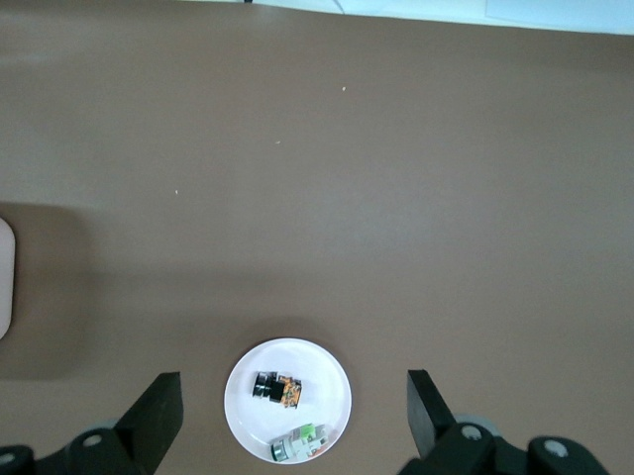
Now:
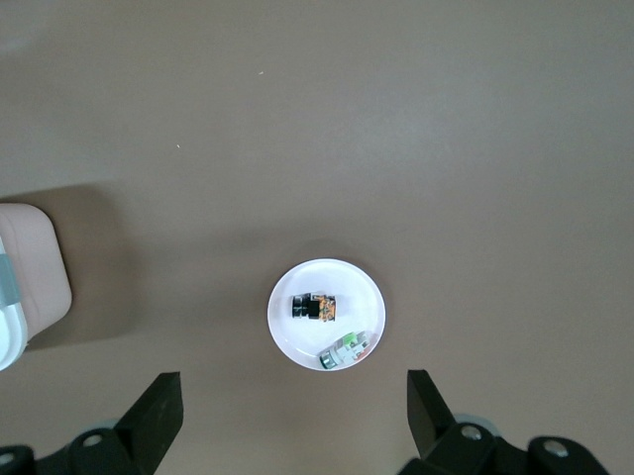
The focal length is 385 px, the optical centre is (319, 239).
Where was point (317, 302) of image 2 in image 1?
[282, 384]
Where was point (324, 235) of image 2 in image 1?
[304, 313]
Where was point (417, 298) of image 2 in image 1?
[386, 399]
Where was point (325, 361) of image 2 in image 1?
[276, 452]
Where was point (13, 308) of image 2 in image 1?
out of view
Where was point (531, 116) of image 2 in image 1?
[522, 240]
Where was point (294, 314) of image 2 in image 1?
[255, 392]
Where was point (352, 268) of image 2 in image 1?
[324, 354]
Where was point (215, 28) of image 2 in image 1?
[243, 91]
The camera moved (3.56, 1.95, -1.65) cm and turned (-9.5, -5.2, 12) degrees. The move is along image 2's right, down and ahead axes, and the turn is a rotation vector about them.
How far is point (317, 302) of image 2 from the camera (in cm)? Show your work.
Same point in image 1: (282, 384)
Lens distortion: small
With the camera's turn undone = (282, 384) rotated by (9.5, 5.2, -12) degrees = (341, 316)
Shift in x = 341 - 317 = 24 px
Pixels from centre = 341 - 319 = 22 px
Depth = (focal length * move right - pixels from centre * move ahead) / shift = (385 * 3.56 - 22 * (-1.65)) / 24 = (1370.6 - (-36.3)) / 24 = 1406.9 / 24 = 58.6 cm
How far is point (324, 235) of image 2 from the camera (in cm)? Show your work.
Same point in image 1: (304, 313)
Lens distortion: small
With the camera's turn undone = (304, 313) rotated by (9.5, 5.2, -12) degrees = (348, 247)
Shift in x = 348 - 324 = 24 px
Pixels from centre = 348 - 319 = 29 px
Depth = (focal length * move right - pixels from centre * move ahead) / shift = (385 * 3.56 - 29 * (-1.65)) / 24 = (1370.6 - (-47.85)) / 24 = 1418.45 / 24 = 59.1 cm
